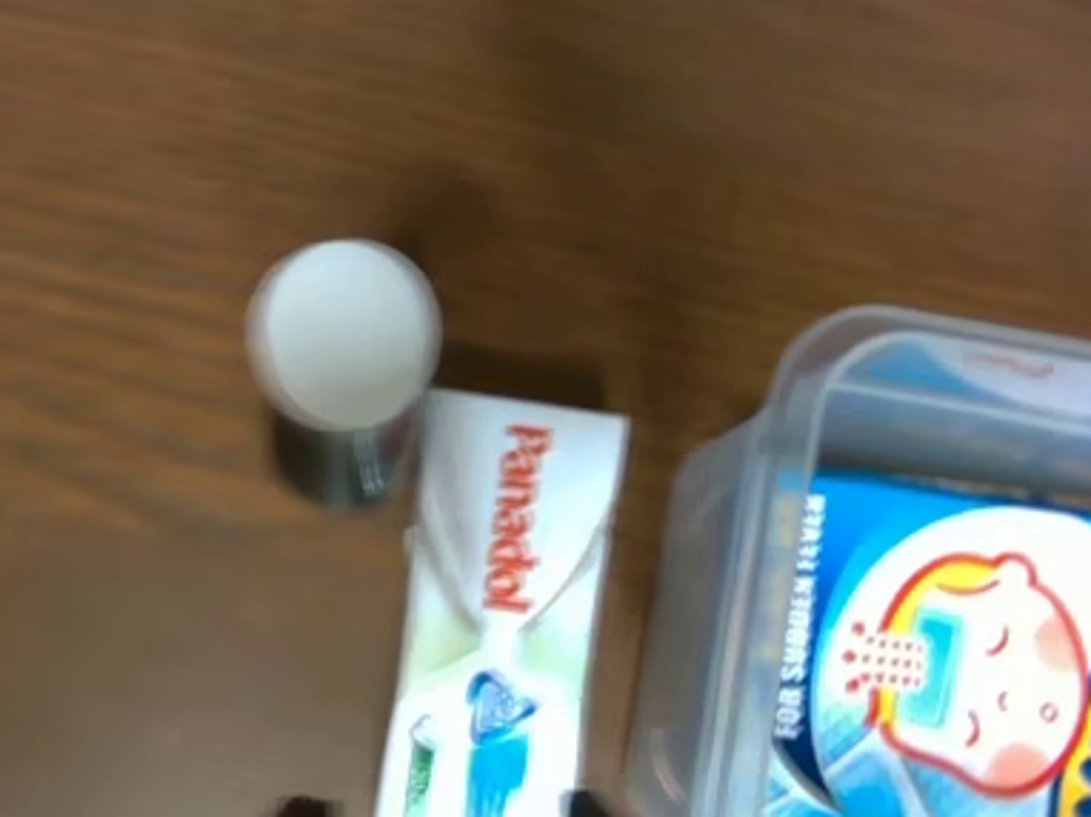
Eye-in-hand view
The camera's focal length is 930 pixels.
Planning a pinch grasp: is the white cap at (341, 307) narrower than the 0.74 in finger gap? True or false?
false
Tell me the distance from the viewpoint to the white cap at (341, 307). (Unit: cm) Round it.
Looks like 16 cm.
